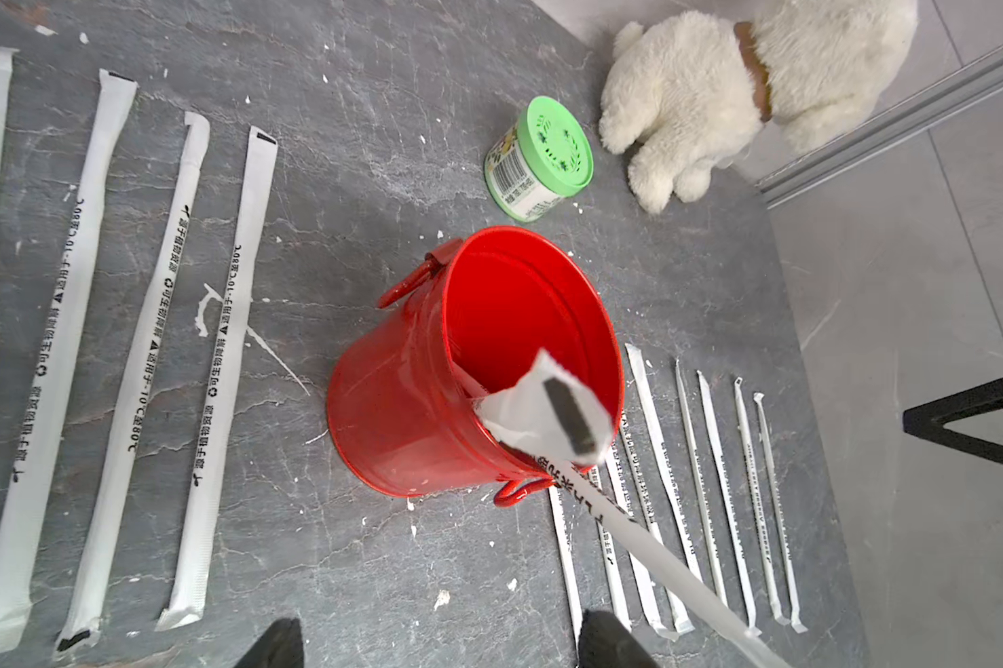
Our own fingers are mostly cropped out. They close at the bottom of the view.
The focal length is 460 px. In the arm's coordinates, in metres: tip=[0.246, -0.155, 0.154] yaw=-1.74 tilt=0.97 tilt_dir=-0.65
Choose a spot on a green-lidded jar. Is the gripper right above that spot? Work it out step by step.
Green-lidded jar: pixel (541, 159)
Spot straight below the gripper: (270, 605)
Error right in the image ≈ 0.129 m
Error up in the image ≈ 0.257 m
Image right, in the arm's axes = (cos(yaw), sin(yaw)) = (cos(-1.74), sin(-1.74)) = (-0.168, -0.986)
Image up, in the arm's axes = (-sin(yaw), cos(yaw)) = (0.986, -0.168)
Move = error right × image right + error up × image up = 0.129 × (-0.168, -0.986) + 0.257 × (0.986, -0.168) = (0.232, -0.170) m
New position = tip + move = (0.246, -0.155) + (0.232, -0.170) = (0.478, -0.325) m
Length of the move = √(0.232² + (-0.170)²) = 0.288 m
Lined up (within 0.02 m)? 0.288 ≥ 0.02, so no
